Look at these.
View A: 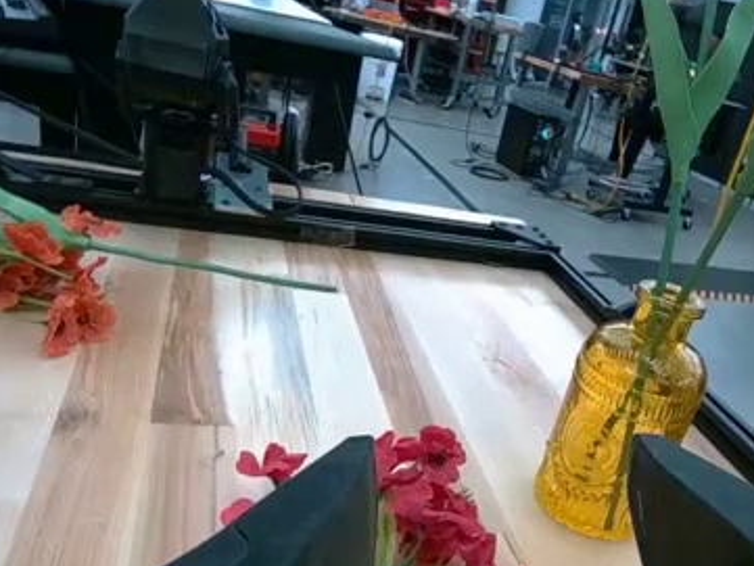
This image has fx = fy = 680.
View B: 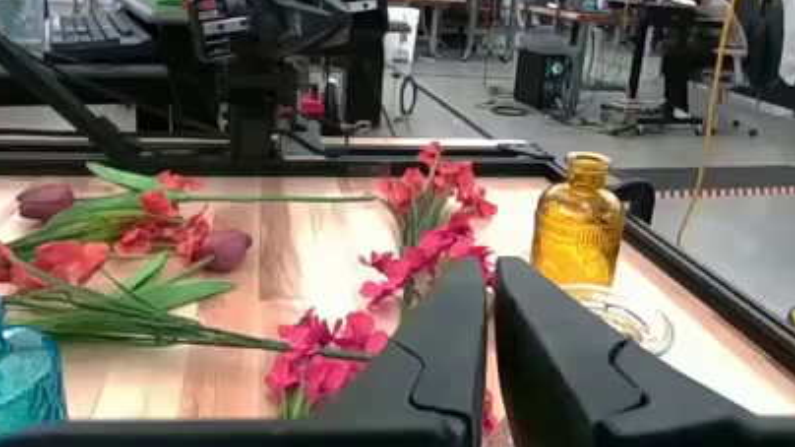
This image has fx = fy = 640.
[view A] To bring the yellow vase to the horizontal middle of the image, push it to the left.
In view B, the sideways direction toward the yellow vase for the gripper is right.
